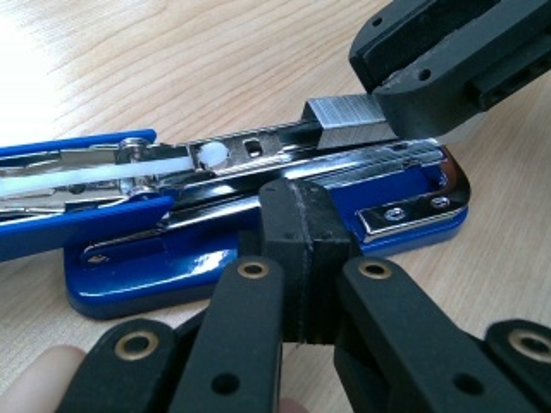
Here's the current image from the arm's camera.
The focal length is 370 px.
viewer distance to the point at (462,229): 5.5 inches
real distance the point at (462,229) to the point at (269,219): 3.8 inches
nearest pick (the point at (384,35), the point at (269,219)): The point at (269,219)
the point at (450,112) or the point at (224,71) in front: The point at (450,112)
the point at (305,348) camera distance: 4.1 inches
